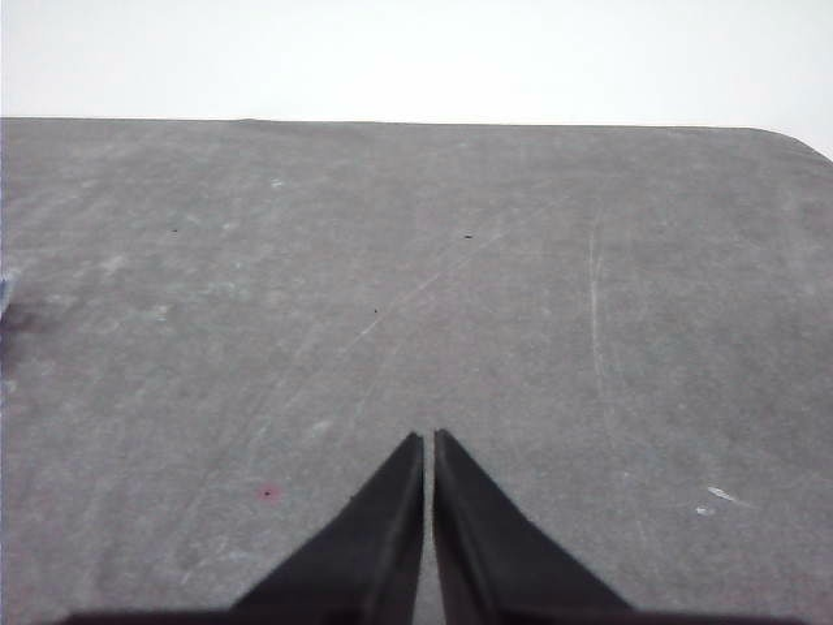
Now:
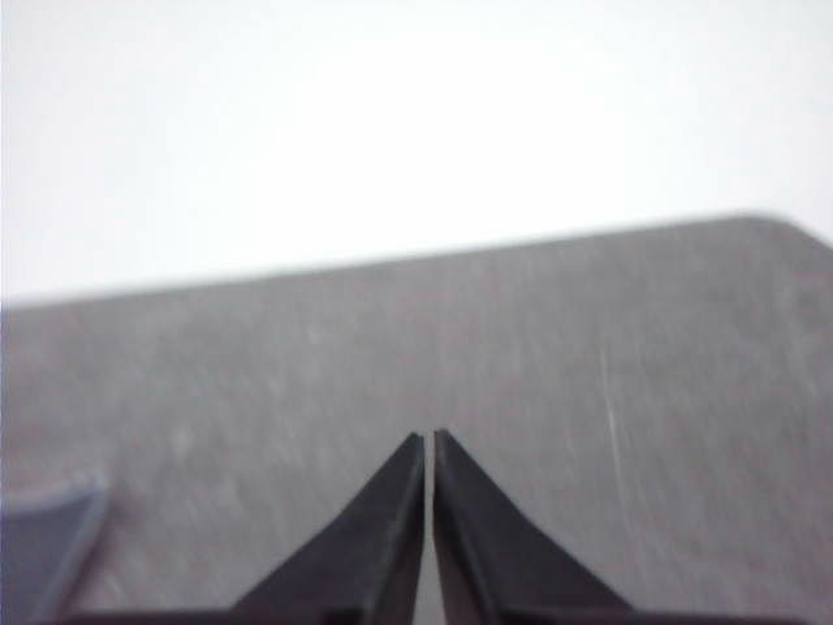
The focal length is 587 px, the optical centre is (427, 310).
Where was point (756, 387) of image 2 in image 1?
[752, 282]
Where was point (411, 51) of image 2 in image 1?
out of view
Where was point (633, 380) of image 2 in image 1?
[621, 262]
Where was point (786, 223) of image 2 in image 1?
[795, 141]
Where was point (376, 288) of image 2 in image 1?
[352, 146]
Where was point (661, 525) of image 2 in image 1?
[638, 396]
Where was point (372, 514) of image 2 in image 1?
on the gripper
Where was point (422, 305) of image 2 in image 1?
[401, 168]
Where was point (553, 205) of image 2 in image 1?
[557, 85]
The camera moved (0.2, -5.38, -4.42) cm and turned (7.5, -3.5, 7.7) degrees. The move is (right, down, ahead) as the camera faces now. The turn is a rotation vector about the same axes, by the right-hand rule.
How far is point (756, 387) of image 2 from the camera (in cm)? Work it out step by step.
Same point in image 1: (752, 282)
Lens distortion: small
With the camera's turn undone = (752, 282) rotated by (-7.5, 3.5, -7.7) degrees = (798, 312)
Disparity in y = 312 - 387 = -75 px
Pixels from centre = 312 - 310 = 2 px
Depth = (focal length × move down - pixels from centre × move ahead) / disparity = (587 × (-5.38) - 2 × (-4.42)) / (-75) = (-3158.06 - (-8.84)) / (-75) = -3149.22 / (-75) = 42.0 cm
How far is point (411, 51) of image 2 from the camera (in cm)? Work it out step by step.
Same point in image 1: out of view, so can't triangulate
Depth by eye ≈ 63.3 cm
